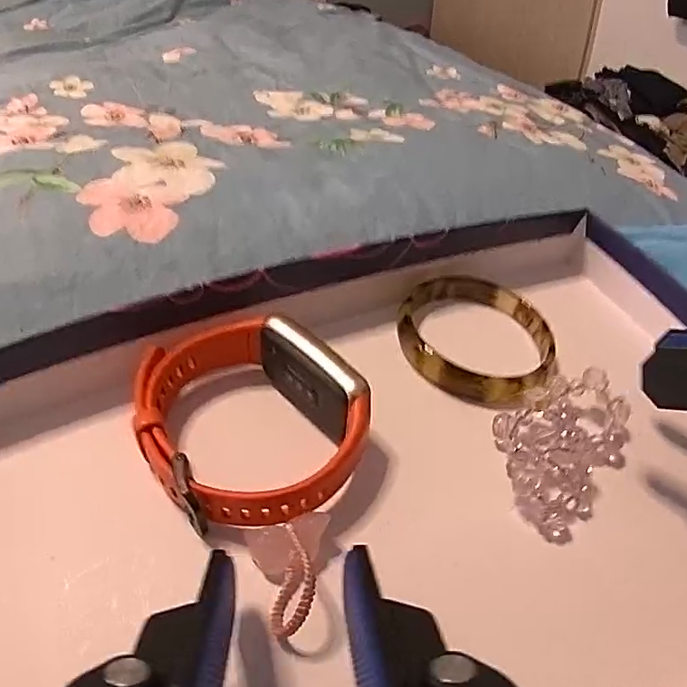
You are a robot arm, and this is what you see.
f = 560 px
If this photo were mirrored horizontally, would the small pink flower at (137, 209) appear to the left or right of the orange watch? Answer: Right.
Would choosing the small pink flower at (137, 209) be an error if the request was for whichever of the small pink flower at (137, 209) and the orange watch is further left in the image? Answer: No.
